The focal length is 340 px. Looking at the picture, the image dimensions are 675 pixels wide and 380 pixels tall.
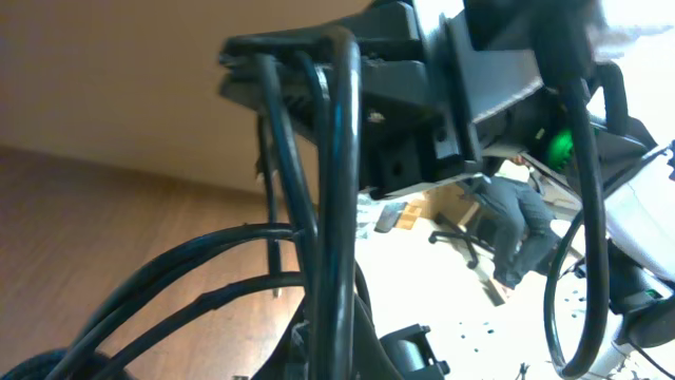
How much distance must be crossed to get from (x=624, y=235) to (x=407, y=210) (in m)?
2.394

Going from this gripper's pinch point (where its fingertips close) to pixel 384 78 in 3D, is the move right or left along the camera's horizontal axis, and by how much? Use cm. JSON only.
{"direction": "right", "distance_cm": 1.9}

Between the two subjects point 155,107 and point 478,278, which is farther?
point 478,278

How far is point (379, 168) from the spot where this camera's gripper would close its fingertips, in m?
0.097

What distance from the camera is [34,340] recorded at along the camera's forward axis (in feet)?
1.354

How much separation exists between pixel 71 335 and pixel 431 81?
0.527m

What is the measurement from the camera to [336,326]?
0.065m

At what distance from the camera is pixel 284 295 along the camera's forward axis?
605 millimetres

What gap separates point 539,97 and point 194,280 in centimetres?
54.8

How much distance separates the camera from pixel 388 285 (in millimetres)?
2072

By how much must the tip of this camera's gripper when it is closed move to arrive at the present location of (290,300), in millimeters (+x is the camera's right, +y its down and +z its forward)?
(-83, 158, 504)

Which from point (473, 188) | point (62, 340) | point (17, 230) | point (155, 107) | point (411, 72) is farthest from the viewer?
point (473, 188)

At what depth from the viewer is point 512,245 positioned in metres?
2.377

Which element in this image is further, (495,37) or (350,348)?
(495,37)

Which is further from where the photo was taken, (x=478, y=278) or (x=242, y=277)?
(x=478, y=278)

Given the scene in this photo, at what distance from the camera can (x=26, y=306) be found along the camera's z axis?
44.3 cm

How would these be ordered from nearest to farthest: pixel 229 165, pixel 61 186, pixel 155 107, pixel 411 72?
pixel 411 72
pixel 61 186
pixel 155 107
pixel 229 165

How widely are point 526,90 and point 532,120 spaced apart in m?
0.099

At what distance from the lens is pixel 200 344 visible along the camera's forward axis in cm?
47.5

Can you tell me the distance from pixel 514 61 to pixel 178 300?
21.49 inches

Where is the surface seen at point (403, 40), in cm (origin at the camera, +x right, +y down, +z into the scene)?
(2.8, -6.5, 14.7)

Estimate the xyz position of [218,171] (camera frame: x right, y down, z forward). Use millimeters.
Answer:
(-289, -46, 828)

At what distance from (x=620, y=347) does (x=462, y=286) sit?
6.869 ft

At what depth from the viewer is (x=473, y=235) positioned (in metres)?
2.903

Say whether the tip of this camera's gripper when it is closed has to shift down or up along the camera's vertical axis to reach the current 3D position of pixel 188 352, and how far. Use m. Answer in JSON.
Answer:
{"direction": "down", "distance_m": 0.185}

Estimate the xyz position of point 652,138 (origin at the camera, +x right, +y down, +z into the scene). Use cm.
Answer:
(22.7, -3.7, 24.5)

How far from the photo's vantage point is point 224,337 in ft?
1.631
